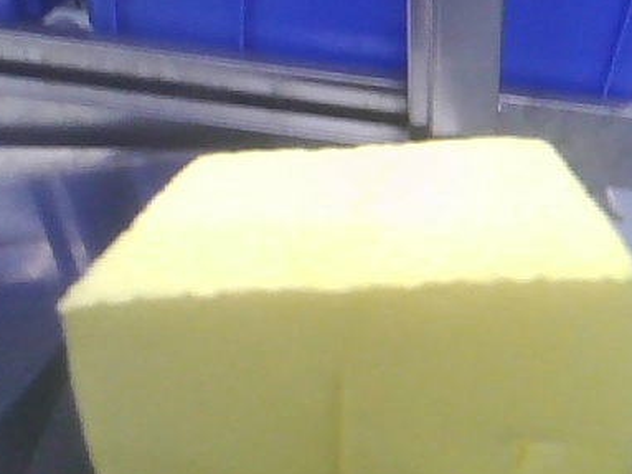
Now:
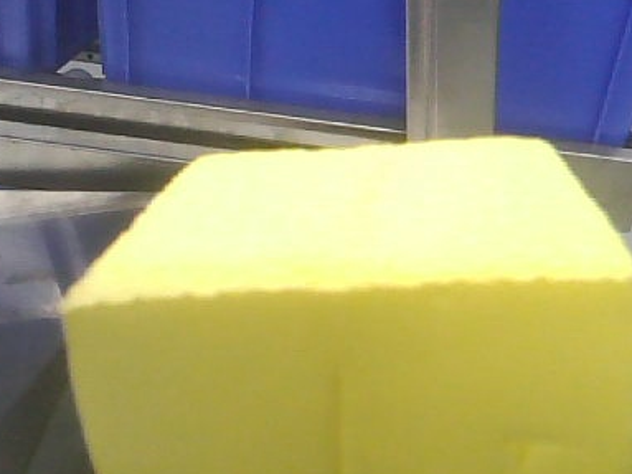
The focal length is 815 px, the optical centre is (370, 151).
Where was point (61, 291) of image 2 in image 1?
[48, 251]
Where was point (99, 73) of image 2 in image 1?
[86, 22]
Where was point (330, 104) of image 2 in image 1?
[328, 55]
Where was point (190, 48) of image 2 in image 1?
out of view
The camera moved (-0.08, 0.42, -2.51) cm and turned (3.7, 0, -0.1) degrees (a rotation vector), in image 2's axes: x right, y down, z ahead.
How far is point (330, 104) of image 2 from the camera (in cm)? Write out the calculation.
Same point in image 1: (328, 55)
Lens distortion: small
Without the rotation = (328, 55) rotated by (-3.7, 0, 0.1) degrees = (328, 108)
Disparity in y = 108 − 104 = 4 px, too small to triangulate
Depth by eye ≈ 65.4 cm
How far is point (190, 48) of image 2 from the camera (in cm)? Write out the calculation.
Same point in image 1: out of view, so can't triangulate
Depth by eye ≈ 63.8 cm
